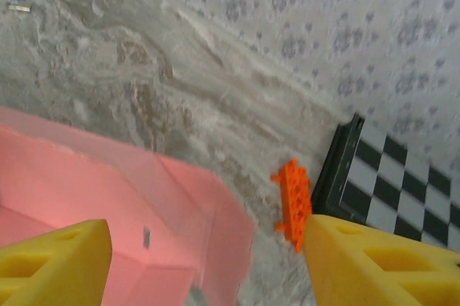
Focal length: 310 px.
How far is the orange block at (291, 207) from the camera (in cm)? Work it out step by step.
Actual span ≈ 10.7 cm
Endpoints: (289, 162), (294, 247)
Span in the image = sqrt((294 - 289)^2 + (247 - 162)^2) = 85 px
Distance from the camera = focal length * actual span / span in the image = 310 * 10.7 / 85 = 39.0 cm
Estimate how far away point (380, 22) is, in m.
0.433
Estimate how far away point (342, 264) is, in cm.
7.0
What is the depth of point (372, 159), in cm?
44.7
